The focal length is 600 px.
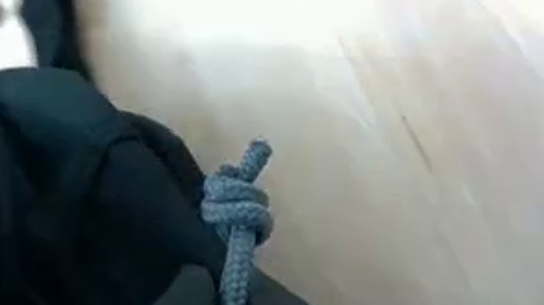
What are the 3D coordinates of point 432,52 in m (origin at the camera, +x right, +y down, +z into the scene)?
(0.038, -0.024, 0.155)

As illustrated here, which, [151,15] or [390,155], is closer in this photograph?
[390,155]

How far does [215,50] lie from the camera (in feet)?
0.63

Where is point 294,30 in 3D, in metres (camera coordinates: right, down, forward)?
(0.006, -0.035, 0.179)

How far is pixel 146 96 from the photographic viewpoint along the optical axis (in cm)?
20.5

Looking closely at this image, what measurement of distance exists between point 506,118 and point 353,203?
39 mm

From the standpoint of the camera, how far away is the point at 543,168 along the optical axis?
0.445ft

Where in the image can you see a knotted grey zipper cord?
(236,217)

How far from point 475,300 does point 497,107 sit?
43mm

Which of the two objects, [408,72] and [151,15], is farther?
[151,15]

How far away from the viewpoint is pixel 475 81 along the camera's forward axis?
14.8cm

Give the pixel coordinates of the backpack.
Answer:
(57, 239)

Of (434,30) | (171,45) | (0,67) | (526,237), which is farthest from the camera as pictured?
(0,67)

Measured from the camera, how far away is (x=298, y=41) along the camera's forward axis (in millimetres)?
177

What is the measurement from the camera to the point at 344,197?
15.6cm

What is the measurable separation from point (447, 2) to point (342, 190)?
5.2 centimetres

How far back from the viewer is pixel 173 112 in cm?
19.6

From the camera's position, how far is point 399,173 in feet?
0.49

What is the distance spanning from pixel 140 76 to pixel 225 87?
0.130 feet
